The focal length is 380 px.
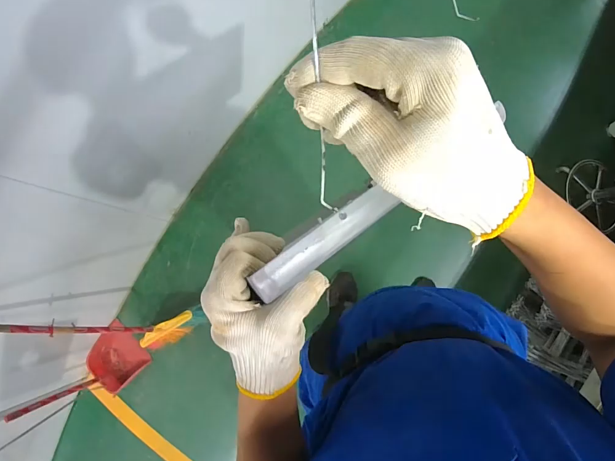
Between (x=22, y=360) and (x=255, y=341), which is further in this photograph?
(x=22, y=360)

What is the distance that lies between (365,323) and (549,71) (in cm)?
155.0

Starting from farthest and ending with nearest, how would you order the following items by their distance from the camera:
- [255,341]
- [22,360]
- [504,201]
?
[22,360] → [255,341] → [504,201]

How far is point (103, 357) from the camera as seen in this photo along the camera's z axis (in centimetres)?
138.7

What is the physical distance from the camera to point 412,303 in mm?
496

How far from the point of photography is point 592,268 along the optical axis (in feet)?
0.67

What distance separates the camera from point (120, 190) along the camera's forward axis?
102.0cm

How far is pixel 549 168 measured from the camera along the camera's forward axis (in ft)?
4.36

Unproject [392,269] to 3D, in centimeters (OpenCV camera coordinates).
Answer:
(29.9, 13.7, 131.8)

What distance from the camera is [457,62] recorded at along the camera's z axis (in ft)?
0.48

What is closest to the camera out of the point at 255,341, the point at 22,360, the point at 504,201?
the point at 504,201

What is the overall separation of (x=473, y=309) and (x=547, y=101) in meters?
1.39

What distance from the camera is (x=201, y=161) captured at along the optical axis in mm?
1337

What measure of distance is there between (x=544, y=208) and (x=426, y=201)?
0.08m

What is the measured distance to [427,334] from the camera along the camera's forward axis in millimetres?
424

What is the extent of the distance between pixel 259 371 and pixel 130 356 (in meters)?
1.39

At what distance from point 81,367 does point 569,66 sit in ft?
8.13

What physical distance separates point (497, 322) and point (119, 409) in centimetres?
147.9

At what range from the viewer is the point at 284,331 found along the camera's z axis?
0.28m

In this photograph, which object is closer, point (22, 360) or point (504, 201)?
point (504, 201)

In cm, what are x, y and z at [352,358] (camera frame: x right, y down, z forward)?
(5.3, 15.8, 44.9)

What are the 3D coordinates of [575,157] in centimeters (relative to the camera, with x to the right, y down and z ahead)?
(110.8, -32.4, 128.2)
